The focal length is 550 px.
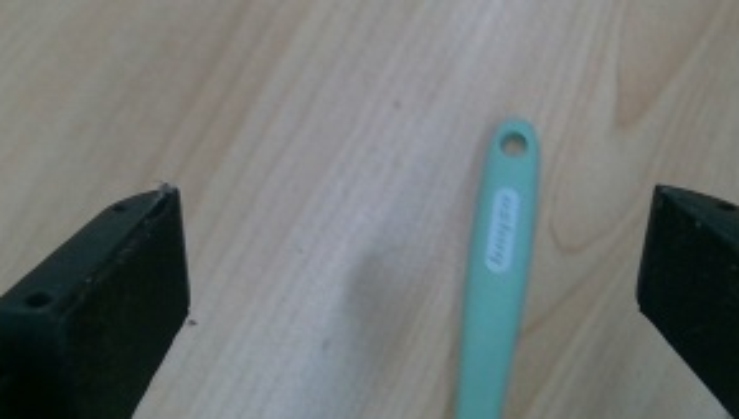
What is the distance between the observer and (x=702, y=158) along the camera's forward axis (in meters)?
0.164

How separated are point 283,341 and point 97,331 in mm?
110

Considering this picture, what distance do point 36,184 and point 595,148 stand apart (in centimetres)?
19.3

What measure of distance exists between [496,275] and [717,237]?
0.278ft

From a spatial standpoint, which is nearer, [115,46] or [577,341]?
[577,341]

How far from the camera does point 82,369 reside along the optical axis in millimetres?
66

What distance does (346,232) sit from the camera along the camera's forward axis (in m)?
0.178

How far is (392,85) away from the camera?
0.182 meters

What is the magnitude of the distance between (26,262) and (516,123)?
0.176 metres

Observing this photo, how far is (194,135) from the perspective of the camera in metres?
0.190

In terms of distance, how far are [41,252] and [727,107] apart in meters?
0.230

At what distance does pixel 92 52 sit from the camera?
0.661 feet

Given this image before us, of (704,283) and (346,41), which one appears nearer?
(704,283)

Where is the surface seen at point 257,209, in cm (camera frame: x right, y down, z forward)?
(-3.7, 0.0, 18.3)

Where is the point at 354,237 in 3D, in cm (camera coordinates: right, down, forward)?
(-0.5, 0.9, 17.7)

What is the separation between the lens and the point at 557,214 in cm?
16.8

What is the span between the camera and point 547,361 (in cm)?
16.4

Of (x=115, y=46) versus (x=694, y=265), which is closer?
(x=694, y=265)

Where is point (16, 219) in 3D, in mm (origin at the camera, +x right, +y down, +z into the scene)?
(-129, 4, 197)

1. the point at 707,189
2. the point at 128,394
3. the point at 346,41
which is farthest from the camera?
the point at 346,41

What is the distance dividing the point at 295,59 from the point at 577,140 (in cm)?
9.6

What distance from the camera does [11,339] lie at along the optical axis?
62mm

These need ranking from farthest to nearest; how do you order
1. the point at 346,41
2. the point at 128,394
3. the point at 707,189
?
1. the point at 346,41
2. the point at 707,189
3. the point at 128,394
